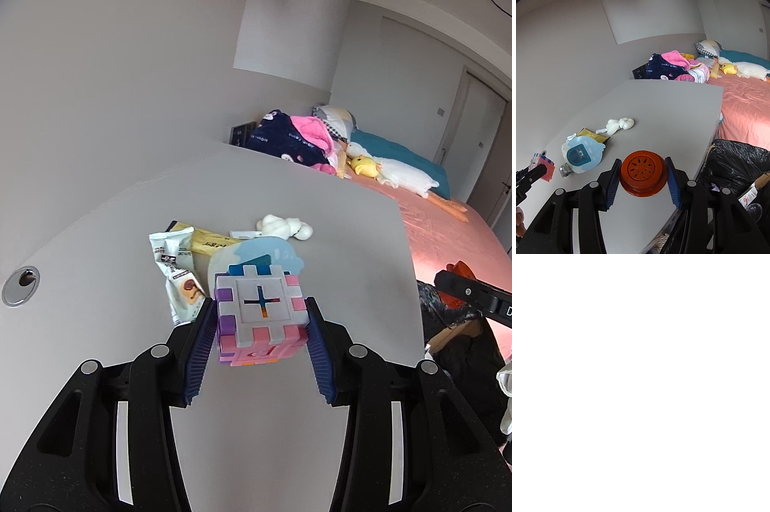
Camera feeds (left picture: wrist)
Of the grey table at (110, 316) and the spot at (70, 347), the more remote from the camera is the grey table at (110, 316).
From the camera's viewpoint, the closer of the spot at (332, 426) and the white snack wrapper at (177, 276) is the spot at (332, 426).
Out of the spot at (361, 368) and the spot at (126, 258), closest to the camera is the spot at (361, 368).
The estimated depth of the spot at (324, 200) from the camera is 0.446m.
